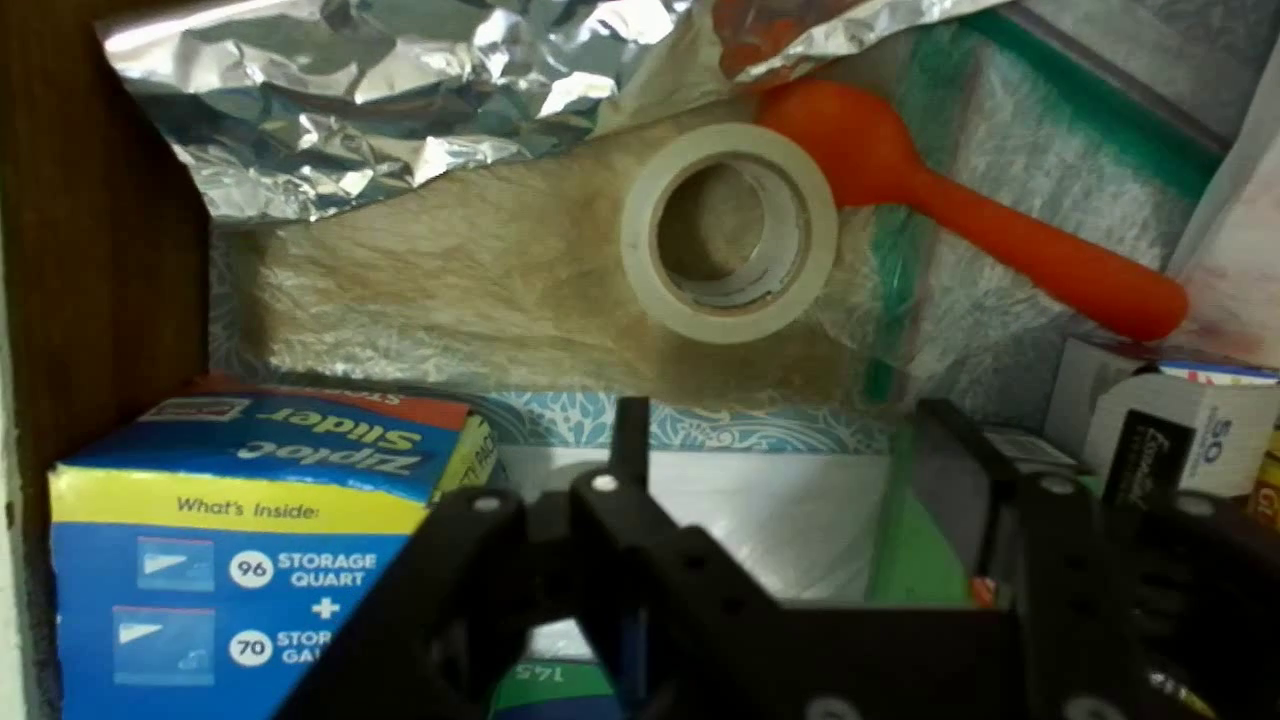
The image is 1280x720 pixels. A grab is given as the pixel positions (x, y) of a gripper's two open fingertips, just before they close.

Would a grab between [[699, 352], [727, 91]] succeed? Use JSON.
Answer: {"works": true}

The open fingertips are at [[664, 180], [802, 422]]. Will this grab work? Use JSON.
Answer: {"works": false, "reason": "finger_hits_object"}

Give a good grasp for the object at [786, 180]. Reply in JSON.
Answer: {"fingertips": [[645, 339], [789, 109]]}

